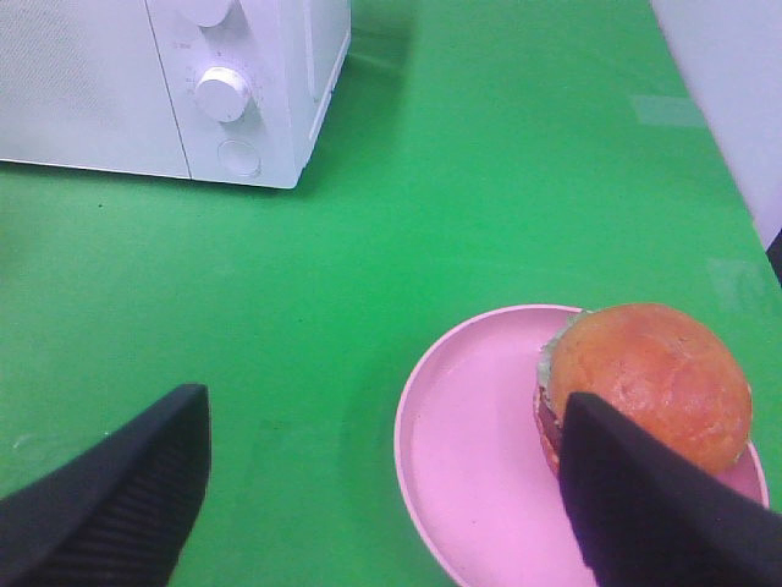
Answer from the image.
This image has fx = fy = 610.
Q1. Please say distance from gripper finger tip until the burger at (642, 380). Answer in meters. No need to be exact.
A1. around 0.21 meters

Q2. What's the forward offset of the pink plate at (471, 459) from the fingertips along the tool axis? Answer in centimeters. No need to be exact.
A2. around 21 centimeters

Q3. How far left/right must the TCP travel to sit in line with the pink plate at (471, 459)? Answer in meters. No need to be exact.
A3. right 0.05 meters

